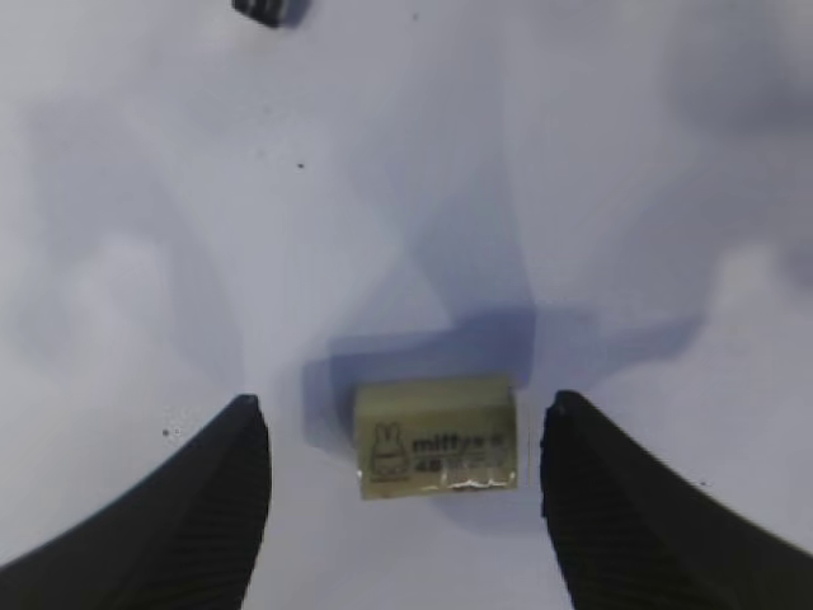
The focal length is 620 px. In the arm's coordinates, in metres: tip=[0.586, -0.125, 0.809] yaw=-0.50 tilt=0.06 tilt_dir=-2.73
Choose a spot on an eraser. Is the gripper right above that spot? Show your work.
Eraser: at (436, 454)
Where the gripper would land: (403, 411)
Offset right in the picture ≈ 0.007 m
Offset up in the picture ≈ -0.009 m
Picture right, in the arm's axes = (cos(yaw), sin(yaw)) = (cos(-0.50), sin(-0.50)) = (0.878, -0.479)
Picture up, in the arm's axes = (-sin(yaw), cos(yaw)) = (0.479, 0.878)
Move = offset right × picture right + offset up × picture up = 0.007 × (0.878, -0.479) + (-0.009) × (0.479, 0.878) = (0.002, -0.011) m
Target = tip + move = (0.586, -0.125) + (0.002, -0.011) = (0.588, -0.136) m
Distance to move = √(0.002² + (-0.011)²) = 0.011 m
Lined up (within 0.02 m)? 0.011 < 0.02, so yes
